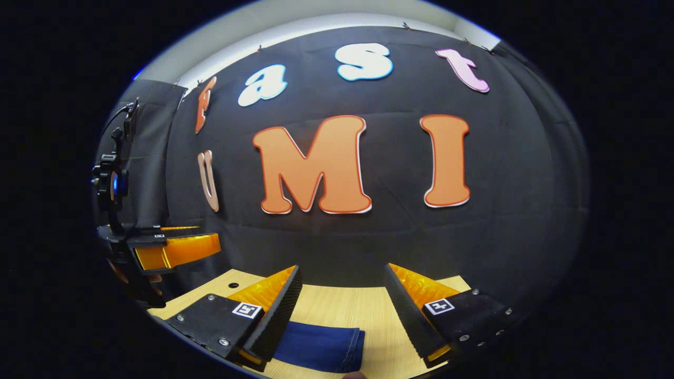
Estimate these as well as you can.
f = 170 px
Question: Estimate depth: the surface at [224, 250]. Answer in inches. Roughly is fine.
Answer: 25 in.

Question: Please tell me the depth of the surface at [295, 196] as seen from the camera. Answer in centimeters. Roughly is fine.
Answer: 49 cm.

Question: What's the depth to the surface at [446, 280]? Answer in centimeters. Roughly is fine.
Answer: 48 cm.

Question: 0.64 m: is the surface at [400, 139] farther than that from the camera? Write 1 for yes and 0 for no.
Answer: 0

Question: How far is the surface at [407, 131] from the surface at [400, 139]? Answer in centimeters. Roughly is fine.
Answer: 4 cm.

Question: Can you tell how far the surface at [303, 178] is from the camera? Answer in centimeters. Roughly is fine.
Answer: 48 cm.

